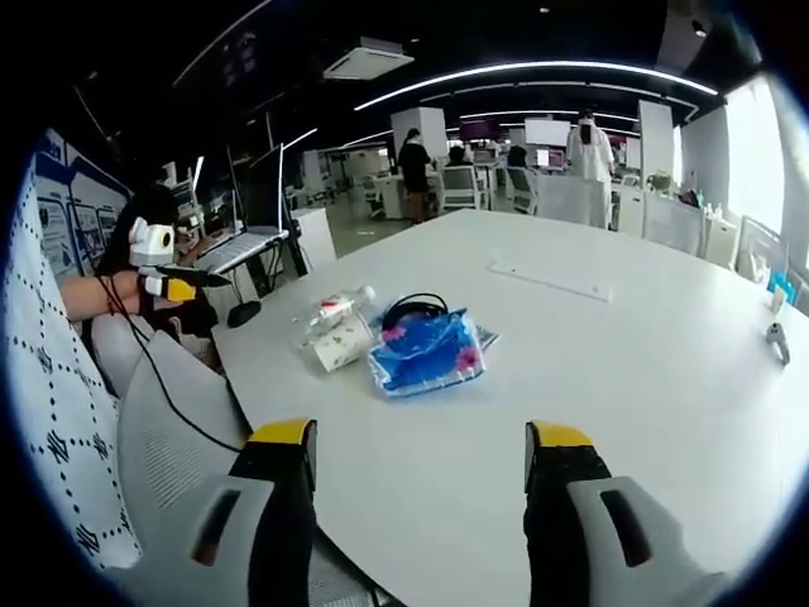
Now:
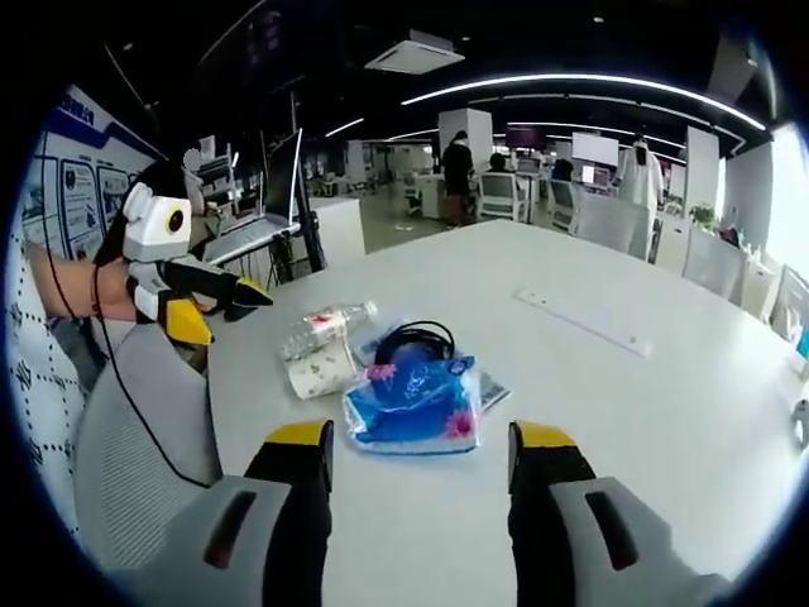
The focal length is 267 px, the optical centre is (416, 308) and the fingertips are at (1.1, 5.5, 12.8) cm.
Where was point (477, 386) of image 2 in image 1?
[474, 327]
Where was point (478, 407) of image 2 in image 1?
[478, 343]
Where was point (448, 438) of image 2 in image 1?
[459, 370]
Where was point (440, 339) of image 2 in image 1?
[434, 306]
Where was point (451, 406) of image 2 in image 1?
[457, 346]
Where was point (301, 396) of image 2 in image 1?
[327, 367]
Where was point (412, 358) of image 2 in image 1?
[414, 323]
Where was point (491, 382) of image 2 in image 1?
[482, 331]
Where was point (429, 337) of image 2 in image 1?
[424, 306]
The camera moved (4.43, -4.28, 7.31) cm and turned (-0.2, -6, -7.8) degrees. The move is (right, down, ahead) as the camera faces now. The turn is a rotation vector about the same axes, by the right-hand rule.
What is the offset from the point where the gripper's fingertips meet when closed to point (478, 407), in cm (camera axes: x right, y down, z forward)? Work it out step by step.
Same point in image 1: (478, 343)
Lens distortion: too large to triangulate
Depth by eye ≈ 24.7 cm
Right of the camera ≈ 6.1 cm
Down from the camera ≈ 9.8 cm
From the fingertips = (right, down, depth) − fingertips = (6.1, 9.8, 24.7) − (1.1, 5.5, 12.8) = (5.0, 4.3, 11.9) cm
If I closed now, would that point be between the fingertips? no
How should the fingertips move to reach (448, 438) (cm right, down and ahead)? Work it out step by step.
Same point in image 1: (459, 370)
Lens distortion: too large to triangulate
Depth by eye ≈ 23.2 cm
Right of the camera ≈ 3.0 cm
Down from the camera ≈ 12.4 cm
From the fingertips = (right, down, depth) − fingertips = (3.0, 12.4, 23.2) − (1.1, 5.5, 12.8) = (1.9, 6.9, 10.4) cm
If I closed now, would that point be between the fingertips? no
